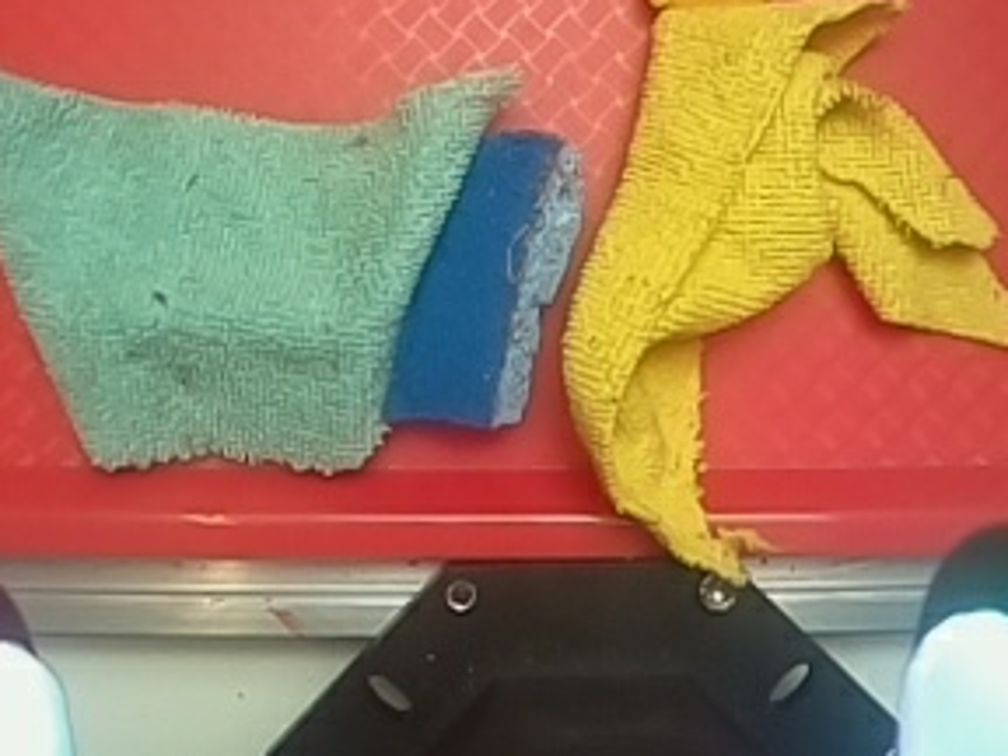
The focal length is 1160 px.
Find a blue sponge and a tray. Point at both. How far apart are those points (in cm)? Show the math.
Blue sponge: at (495, 278), depth ≈ 27.7 cm
Tray: at (477, 477), depth ≈ 28.6 cm
Gap across the image ≈ 5.0 cm
Depth gap = 28.6 - 27.7 = 0.9 cm
Total distance = √(gap across the image² + depth gap²) = √(5.0² + 0.9²) = 5.1 cm
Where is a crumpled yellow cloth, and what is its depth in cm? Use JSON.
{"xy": [768, 211], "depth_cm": 27.5}
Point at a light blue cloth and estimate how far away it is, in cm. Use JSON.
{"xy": [208, 264], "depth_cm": 28.2}
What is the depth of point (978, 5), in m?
0.296
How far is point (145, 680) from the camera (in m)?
0.295
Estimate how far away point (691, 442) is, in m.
0.274
